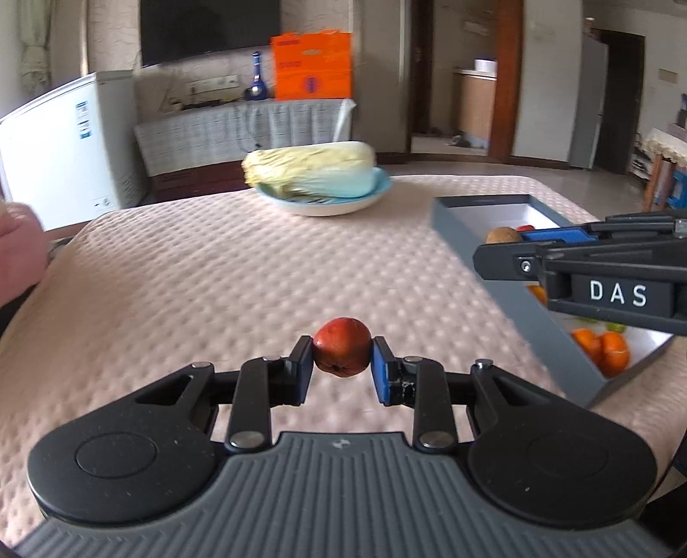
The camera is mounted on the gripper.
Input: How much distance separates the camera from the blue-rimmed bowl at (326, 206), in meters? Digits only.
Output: 0.406
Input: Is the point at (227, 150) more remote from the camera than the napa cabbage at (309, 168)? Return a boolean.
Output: True
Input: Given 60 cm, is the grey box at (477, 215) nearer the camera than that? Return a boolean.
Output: True
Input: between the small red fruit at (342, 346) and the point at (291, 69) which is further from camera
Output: point at (291, 69)
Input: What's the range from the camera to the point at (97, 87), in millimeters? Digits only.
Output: 1038
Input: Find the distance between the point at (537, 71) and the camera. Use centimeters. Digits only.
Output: 196.7
